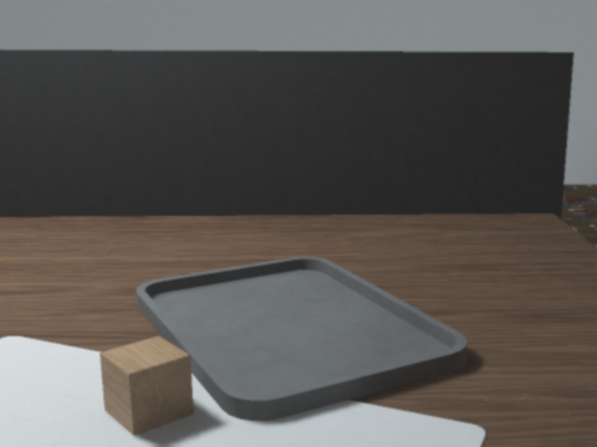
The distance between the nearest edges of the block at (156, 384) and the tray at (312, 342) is 0.019 metres.
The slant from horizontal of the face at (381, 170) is 90°.
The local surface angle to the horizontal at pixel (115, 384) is 90°.
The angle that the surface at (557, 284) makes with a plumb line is 90°.
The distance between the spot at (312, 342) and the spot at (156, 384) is 0.165 metres.
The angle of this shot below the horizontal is 15°.
